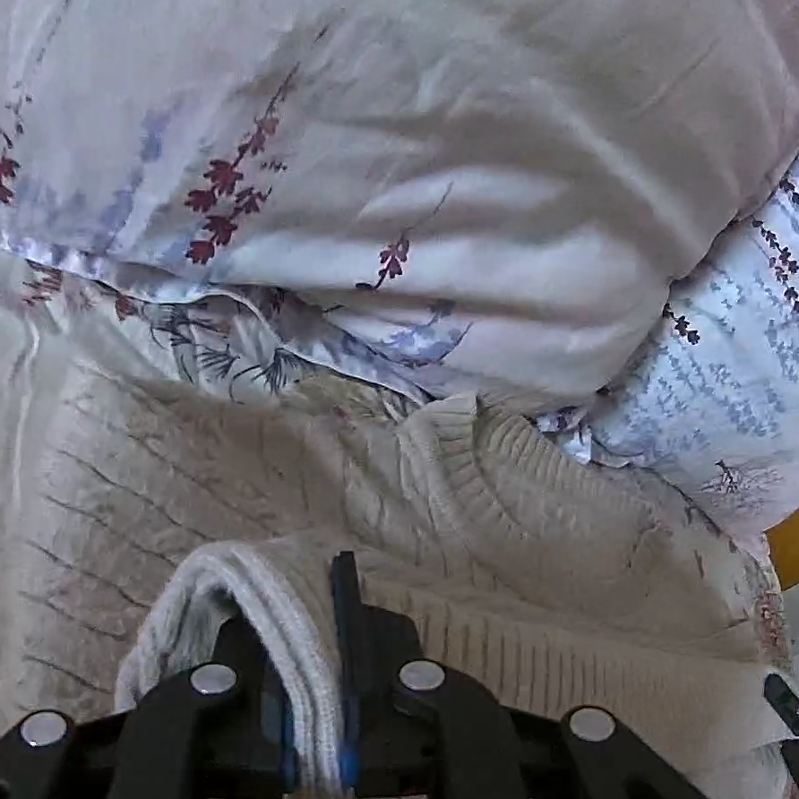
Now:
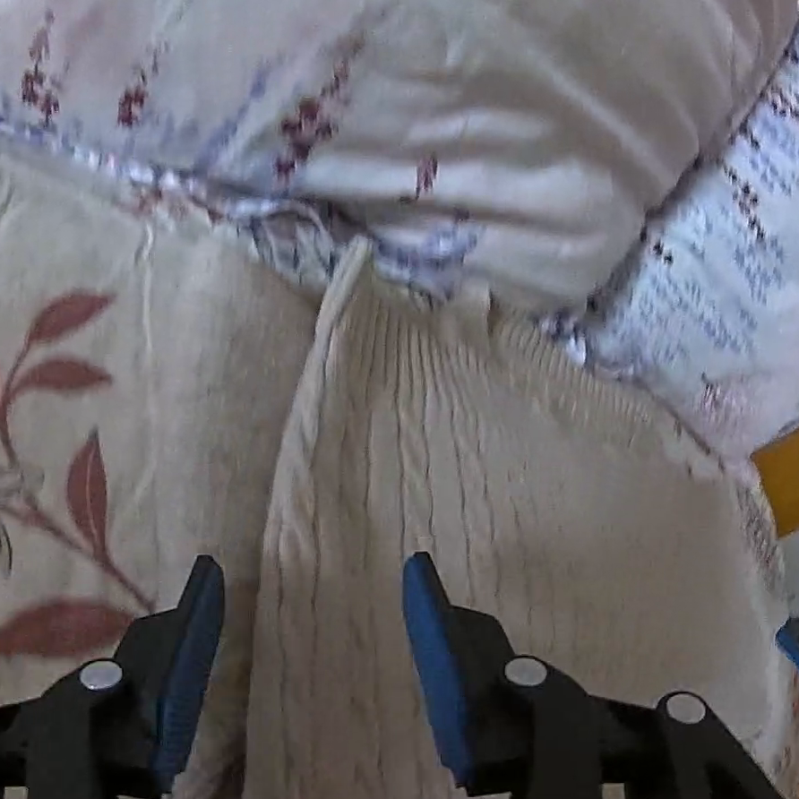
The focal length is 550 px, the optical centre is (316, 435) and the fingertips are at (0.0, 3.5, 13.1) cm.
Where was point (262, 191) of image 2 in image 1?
[182, 275]
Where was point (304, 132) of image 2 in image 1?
[220, 204]
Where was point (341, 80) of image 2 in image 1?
[266, 133]
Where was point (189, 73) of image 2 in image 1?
[61, 132]
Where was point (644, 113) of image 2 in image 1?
[680, 169]
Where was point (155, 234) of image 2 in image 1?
[42, 337]
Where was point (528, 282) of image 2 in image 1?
[529, 383]
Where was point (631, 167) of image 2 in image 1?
[660, 236]
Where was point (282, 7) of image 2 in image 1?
[175, 32]
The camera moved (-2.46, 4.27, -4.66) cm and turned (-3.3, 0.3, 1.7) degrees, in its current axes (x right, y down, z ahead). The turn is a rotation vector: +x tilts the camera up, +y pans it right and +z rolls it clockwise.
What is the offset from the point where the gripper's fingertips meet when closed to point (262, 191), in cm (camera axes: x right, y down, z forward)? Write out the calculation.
In image 1: (182, 275)
Lens distortion: large, but it has little effect on this depth
With the camera's turn undone = (182, 275) rotated by (3.3, -0.3, -1.7) degrees = (171, 244)
Shift in x = 171 - 262 = -91 px
Pixels from centre = 171 - 316 = -145 px
Depth = (focal length * move right - pixels from centre * move ahead) / shift = (550 * (-2.46) - (-145) * (-4.66)) / (-91) = (-1353 - 675.7) / (-91) = -2028.7 / (-91) = 22.3 cm
Right of the camera ~ -2.4 cm
Down from the camera ~ -10.7 cm
From the fingertips = (right, down, depth) - fingertips = (-2.4, -10.7, 22.3) - (0.0, 3.5, 13.1) = (-2.4, -14.2, 9.2) cm
Would the fingertips close on that exact spot? no
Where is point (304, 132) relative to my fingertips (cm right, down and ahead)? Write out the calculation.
In image 1: (220, 204)
Lens distortion: large, but it has little effect on this depth
With the camera's turn undone = (220, 204) rotated by (3.3, -0.3, -1.7) degrees = (207, 169)
Shift in x = 207 - 304 = -97 px
Pixels from centre = 207 - 316 = -109 px
Depth = (focal length * move right - pixels from centre * move ahead) / shift = (550 * (-2.46) - (-109) * (-4.66)) / (-97) = (-1353 - 507.94) / (-97) = -1860.94 / (-97) = 19.2 cm
Right of the camera ~ -0.5 cm
Down from the camera ~ -11.9 cm
From the fingertips = (right, down, depth) - fingertips = (-0.5, -11.9, 19.2) - (0.0, 3.5, 13.1) = (-0.5, -15.4, 6.1) cm
Would the fingertips close on that exact spot? no
